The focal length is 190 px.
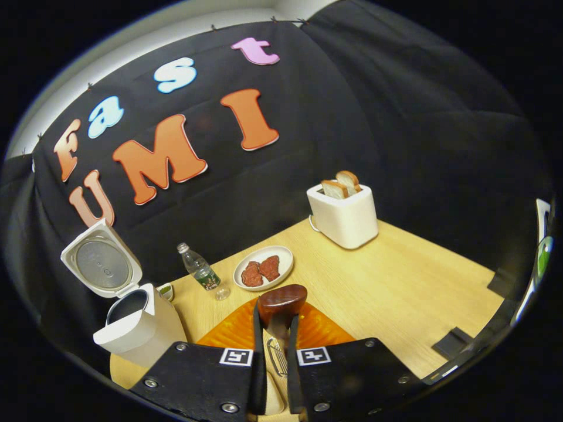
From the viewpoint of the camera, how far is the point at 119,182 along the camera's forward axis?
22.70 inches

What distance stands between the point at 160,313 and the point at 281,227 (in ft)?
2.052

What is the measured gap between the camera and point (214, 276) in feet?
1.550

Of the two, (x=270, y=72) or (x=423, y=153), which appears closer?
(x=423, y=153)

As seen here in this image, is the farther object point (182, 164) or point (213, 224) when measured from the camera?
point (213, 224)

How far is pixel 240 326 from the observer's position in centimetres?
9.1

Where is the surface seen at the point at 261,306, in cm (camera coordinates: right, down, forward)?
(-1.2, 6.6, 10.1)

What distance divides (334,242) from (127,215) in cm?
84.4

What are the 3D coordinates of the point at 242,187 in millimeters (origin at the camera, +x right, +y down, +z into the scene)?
(-156, -106, 744)

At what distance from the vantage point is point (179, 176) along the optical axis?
0.659 metres

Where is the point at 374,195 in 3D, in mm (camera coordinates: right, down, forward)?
(498, -96, 923)

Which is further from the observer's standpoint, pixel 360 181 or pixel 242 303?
pixel 360 181

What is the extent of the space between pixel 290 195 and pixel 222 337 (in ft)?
2.453

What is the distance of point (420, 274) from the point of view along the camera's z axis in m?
0.298

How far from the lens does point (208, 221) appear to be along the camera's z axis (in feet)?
2.437

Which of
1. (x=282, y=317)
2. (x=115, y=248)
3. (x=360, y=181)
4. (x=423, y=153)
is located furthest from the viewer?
(x=360, y=181)

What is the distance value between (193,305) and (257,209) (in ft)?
1.624

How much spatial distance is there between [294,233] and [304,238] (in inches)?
2.82

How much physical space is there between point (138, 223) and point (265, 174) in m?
0.616

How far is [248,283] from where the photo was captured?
0.497 m

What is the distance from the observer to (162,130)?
58.1 cm

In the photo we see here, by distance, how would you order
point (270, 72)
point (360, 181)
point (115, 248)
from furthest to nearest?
point (360, 181) > point (270, 72) > point (115, 248)

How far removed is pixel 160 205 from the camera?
66.6 centimetres
